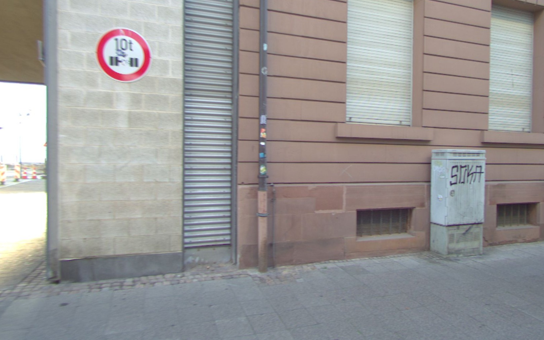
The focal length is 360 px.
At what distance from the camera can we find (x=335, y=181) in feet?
16.1

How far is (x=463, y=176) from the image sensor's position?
5127 millimetres

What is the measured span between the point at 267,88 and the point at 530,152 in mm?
4908

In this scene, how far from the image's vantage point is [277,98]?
4.62 metres

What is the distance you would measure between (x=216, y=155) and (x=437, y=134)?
11.3 ft

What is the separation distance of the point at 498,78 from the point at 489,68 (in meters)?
0.22

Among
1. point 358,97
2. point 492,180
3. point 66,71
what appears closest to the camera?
point 66,71

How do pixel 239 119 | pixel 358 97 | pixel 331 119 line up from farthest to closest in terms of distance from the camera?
1. pixel 358 97
2. pixel 331 119
3. pixel 239 119

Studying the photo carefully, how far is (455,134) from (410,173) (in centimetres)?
105

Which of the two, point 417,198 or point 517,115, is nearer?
point 417,198

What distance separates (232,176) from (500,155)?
14.8 feet

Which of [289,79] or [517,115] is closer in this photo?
[289,79]

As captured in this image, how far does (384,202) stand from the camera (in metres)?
5.14

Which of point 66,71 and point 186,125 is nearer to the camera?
point 66,71

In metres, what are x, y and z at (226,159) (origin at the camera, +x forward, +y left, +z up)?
(4.66, 0.60, 0.13)

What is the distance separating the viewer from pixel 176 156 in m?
4.28

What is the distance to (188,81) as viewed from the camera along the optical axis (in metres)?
4.49

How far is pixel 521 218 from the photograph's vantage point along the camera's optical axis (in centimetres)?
624

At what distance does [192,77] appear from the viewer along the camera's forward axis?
453 centimetres

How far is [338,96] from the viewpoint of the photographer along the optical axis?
488 cm

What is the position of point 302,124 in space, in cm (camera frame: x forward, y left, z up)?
(474, -40, 59)

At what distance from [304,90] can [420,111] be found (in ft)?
6.57

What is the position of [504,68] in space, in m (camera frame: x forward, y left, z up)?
(6.18, -4.09, 1.72)
